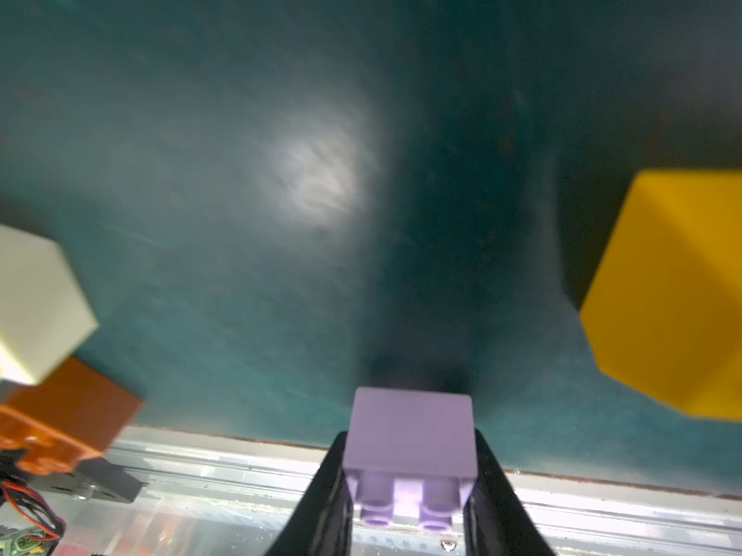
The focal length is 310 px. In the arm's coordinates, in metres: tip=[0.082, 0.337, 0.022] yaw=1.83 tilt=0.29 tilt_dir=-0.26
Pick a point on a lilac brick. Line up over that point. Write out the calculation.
Lilac brick: at (410, 428)
Going straight down, the gripper lands at: (401, 451)
Gap right in the image ≈ 0.002 m
Gap up in the image ≈ 0.021 m
Image right, in the arm's axes = (cos(yaw), sin(yaw)) = (cos(1.83), sin(1.83)) = (-0.256, 0.967)
Image up, in the arm's axes = (-sin(yaw), cos(yaw)) = (-0.967, -0.256)
Move = gap right × image right + gap up × image up = 0.002 × (-0.256, 0.967) + 0.021 × (-0.967, -0.256) = (-0.021, -0.003) m
Target = tip + move = (0.082, 0.337) + (-0.021, -0.003) = (0.061, 0.334) m
Distance to move = √((-0.021)² + (-0.003)²) = 0.021 m
Lined up to begin with (within 0.02 m)? 0.021 ≥ 0.02, so no
